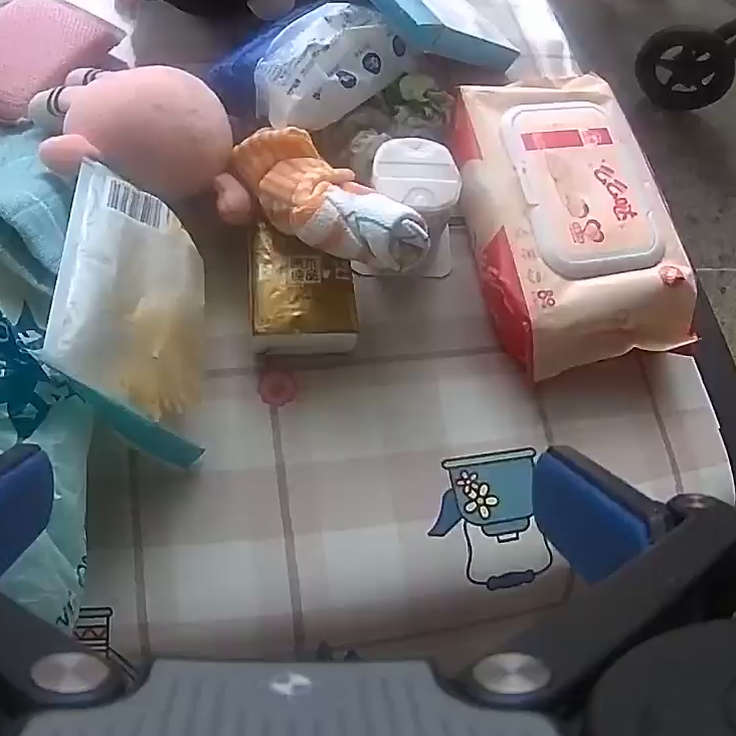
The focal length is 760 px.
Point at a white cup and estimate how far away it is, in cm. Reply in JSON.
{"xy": [416, 178], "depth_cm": 39.7}
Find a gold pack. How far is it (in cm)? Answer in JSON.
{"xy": [301, 299], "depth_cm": 39.7}
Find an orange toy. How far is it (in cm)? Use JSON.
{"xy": [291, 173], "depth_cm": 39.8}
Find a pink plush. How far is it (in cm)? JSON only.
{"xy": [160, 123], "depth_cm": 38.4}
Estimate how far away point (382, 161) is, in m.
0.402
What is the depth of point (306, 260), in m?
0.407
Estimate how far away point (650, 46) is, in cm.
100.5
